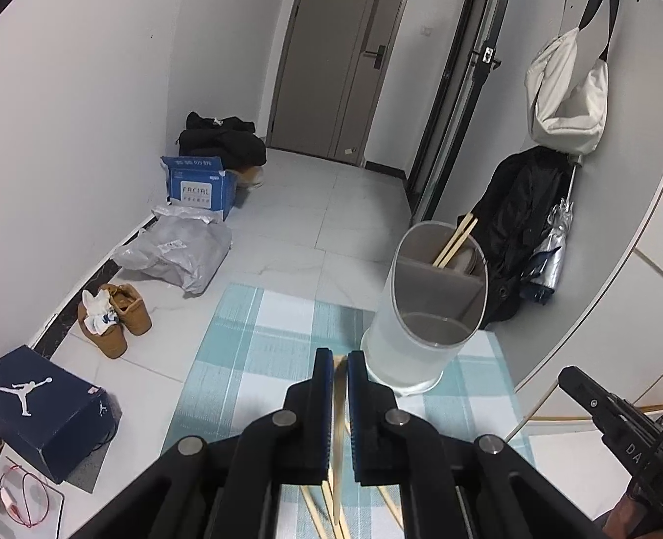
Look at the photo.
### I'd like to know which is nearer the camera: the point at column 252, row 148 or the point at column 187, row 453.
the point at column 187, row 453

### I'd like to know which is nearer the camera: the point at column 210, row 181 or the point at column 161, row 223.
the point at column 161, row 223

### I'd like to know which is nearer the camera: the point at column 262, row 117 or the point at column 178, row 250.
the point at column 178, row 250

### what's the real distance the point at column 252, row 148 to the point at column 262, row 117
1265 millimeters

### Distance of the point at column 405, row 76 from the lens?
1961 millimeters

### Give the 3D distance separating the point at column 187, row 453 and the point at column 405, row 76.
2537 millimeters

